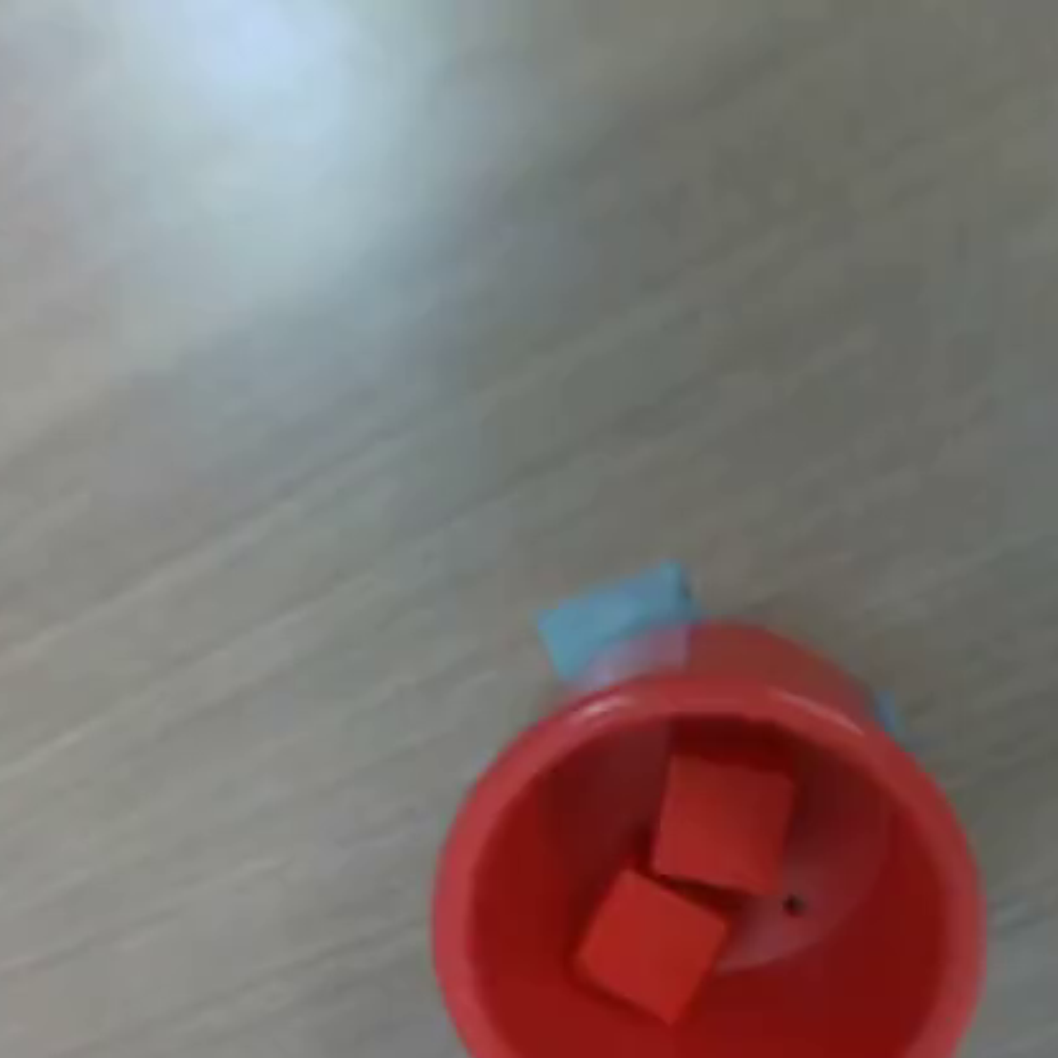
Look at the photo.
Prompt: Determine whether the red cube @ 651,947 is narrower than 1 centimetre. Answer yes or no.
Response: no

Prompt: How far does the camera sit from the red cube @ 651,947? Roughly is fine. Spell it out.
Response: thirty-one centimetres

